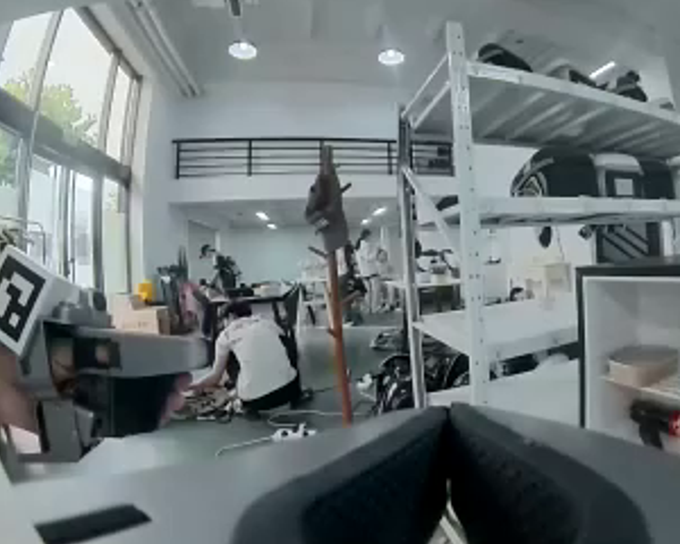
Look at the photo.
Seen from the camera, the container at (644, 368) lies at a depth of 0.50 metres.
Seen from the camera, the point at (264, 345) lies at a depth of 2.31 metres.
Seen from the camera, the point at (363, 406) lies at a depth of 2.25 metres.
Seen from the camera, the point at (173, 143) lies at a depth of 6.80 metres.
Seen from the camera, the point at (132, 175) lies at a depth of 5.71 metres.
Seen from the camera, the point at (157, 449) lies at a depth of 2.01 metres.
